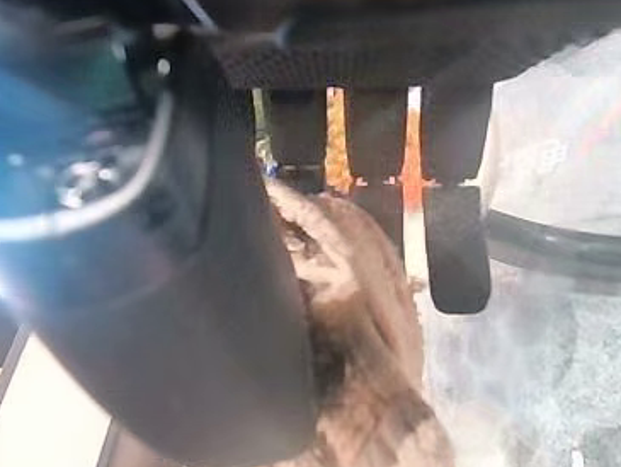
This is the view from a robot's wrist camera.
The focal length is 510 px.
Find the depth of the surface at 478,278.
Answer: Approximately 12.3 cm
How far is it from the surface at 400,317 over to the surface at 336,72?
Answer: Approximately 5.4 cm
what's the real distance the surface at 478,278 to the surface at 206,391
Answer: Approximately 7.5 cm
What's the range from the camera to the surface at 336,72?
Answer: Approximately 7.1 cm
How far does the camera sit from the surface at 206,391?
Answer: Approximately 7.5 cm
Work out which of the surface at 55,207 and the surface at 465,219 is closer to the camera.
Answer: The surface at 55,207
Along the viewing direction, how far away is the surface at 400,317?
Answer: Approximately 10.5 cm
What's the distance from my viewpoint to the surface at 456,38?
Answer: Approximately 6.0 cm
